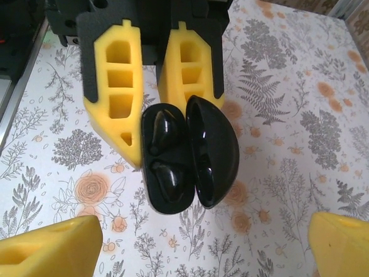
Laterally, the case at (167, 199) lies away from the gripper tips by 1.5 cm left.
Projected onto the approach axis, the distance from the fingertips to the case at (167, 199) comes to 0.8 cm.
